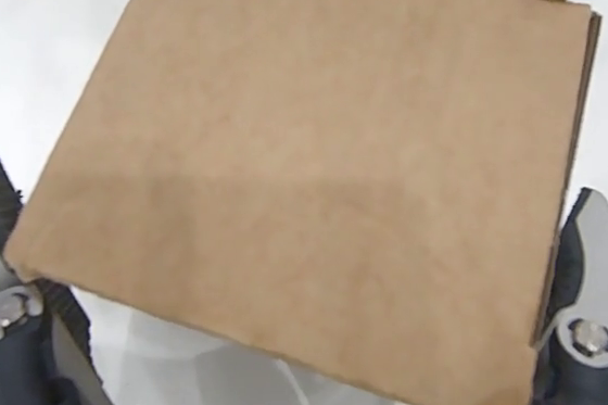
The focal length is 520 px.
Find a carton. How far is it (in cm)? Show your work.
Location: (318, 130)
Endpoints: (96, 66), (557, 220)
Size in the image = sqrt((557 - 96)^2 + (220 - 66)^2) = 486 px
True size: about 8.4 cm
Distance from the camera = focal length * true size / size in the image = 520 * 8.4 / 486 = 9.0 cm
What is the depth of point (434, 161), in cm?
8.9
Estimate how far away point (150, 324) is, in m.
0.149
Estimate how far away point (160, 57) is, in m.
0.090
